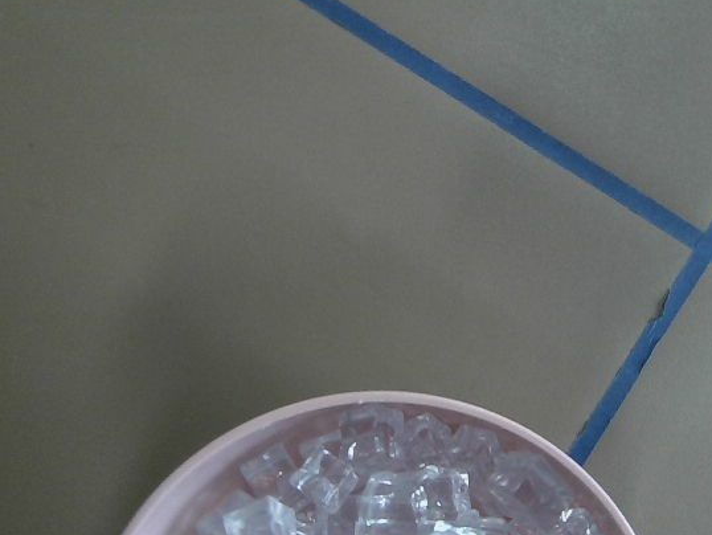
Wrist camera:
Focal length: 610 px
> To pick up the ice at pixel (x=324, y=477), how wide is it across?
2.2 centimeters wide.
